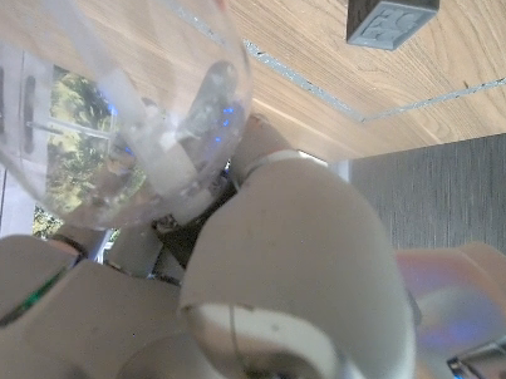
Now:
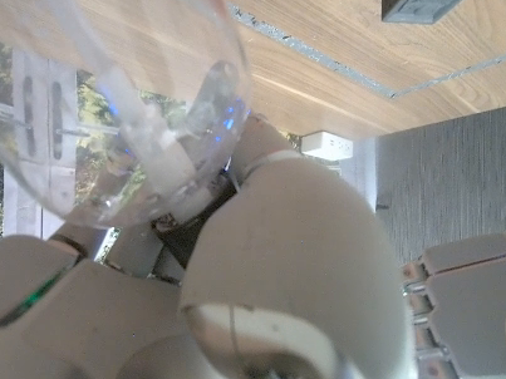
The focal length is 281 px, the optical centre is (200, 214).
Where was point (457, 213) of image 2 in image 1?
[425, 241]
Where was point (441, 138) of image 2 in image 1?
[412, 168]
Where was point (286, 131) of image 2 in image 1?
hidden
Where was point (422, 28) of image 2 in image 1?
[386, 55]
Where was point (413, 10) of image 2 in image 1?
[375, 35]
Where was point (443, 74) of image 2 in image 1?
[408, 103]
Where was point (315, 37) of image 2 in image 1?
[288, 55]
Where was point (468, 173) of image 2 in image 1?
[436, 203]
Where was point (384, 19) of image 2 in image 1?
[349, 41]
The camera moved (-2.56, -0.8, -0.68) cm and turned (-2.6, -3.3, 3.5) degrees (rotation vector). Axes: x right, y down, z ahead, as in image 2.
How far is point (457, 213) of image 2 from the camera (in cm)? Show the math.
In image 1: (425, 241)
Lens distortion: small
Corrected for the turn = (425, 241) rotated by (2.6, 3.3, -3.5) degrees = (453, 214)
Shift in x = 453 − 457 = -4 px, too small to triangulate
Estimated depth ≈ 125.0 cm
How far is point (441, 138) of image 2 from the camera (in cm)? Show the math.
In image 1: (412, 168)
Lens distortion: small, but non-square pixels can throw off triangulation
Estimated depth ≈ 130.1 cm
